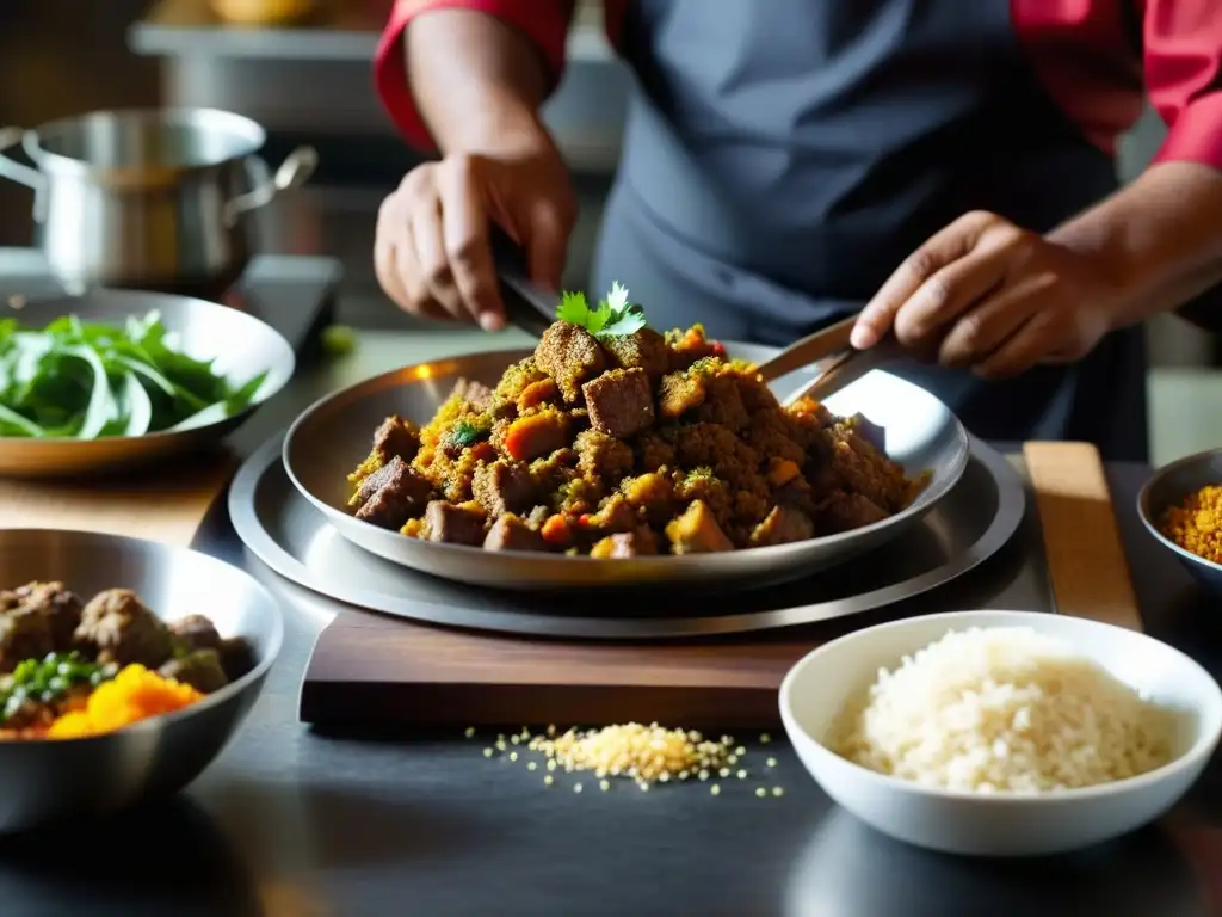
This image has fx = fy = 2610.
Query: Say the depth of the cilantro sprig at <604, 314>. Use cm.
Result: Its depth is about 135 centimetres.
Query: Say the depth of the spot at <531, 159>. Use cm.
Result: Its depth is about 160 centimetres.
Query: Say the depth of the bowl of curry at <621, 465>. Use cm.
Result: Its depth is about 129 centimetres.
